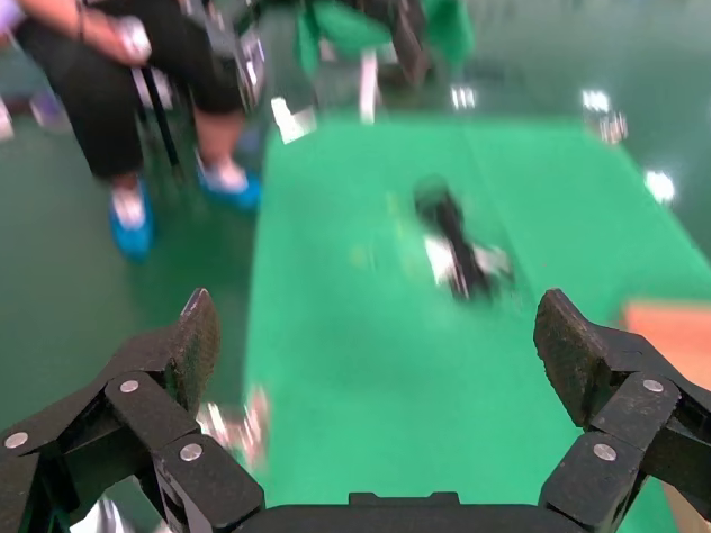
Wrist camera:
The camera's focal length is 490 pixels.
Which has the larger distance to the camera, the spot at pixel 51,138 or the spot at pixel 25,235?
the spot at pixel 51,138
Next: the spot at pixel 21,87 or the spot at pixel 618,60, which is closer to the camera?
the spot at pixel 21,87
Distance of the spot at pixel 36,153 from the lens?
roughly 1.91 m
For the log: distance between the spot at pixel 25,235 and the spot at pixel 618,60?
roughly 2.95 m
In this image, is the spot at pixel 570,44 over 5 m away from the camera?
no
